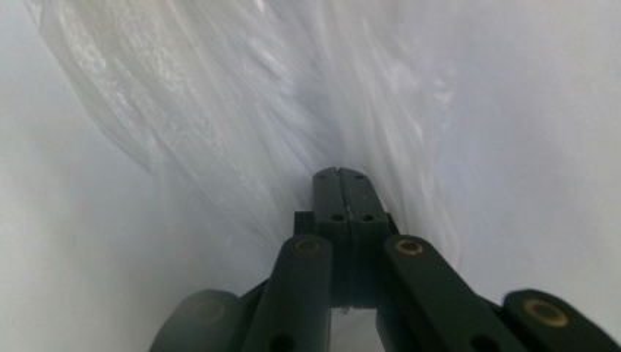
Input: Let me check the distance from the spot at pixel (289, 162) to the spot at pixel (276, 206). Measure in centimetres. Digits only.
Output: 1.7
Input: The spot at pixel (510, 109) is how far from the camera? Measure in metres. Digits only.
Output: 0.121
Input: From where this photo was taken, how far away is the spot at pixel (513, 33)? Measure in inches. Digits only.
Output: 4.7
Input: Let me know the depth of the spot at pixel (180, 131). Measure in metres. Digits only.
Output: 0.108
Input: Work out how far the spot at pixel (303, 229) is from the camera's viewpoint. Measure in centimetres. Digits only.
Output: 8.4
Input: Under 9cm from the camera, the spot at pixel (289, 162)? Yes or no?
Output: no
